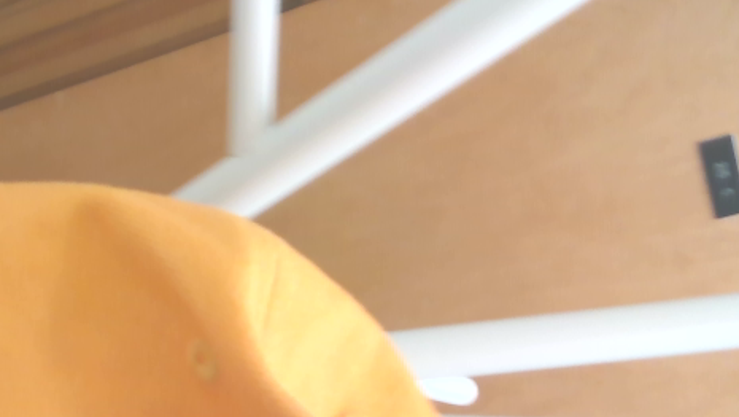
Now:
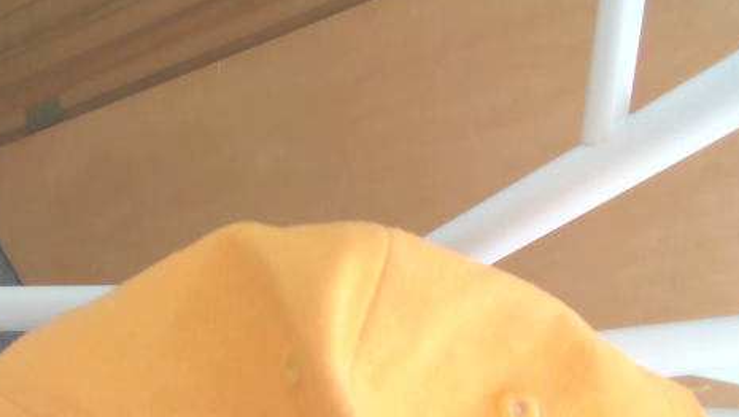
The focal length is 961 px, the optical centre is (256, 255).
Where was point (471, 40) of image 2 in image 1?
[304, 82]
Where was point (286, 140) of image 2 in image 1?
[126, 172]
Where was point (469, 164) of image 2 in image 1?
[303, 201]
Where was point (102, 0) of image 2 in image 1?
out of view
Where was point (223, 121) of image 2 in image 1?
[62, 151]
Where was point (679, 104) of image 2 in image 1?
[309, 121]
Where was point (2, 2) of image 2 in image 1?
out of view
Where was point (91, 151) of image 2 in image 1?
out of view
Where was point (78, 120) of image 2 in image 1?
out of view
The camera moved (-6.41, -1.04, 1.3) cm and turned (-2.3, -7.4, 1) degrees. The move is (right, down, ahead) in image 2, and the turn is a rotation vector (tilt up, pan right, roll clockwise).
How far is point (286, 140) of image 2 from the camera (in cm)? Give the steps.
In image 1: (126, 172)
Lens distortion: small
With the camera's turn undone = (126, 172) rotated by (2.3, 7.4, -1) degrees = (249, 135)
Disparity in x = 249 - 286 = -37 px
Pixels from centre = 249 - 256 = -7 px
Depth = (focal length * move right - pixels from centre * move ahead) / disparity = (961 * (-6.41) - (-7) * 1.3) / (-37) = (-6160.01 - (-9.1)) / (-37) = -6150.91 / (-37) = 166.2 cm
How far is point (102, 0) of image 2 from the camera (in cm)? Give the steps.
In image 1: out of view, so can't triangulate
Depth ≈ 181.5 cm
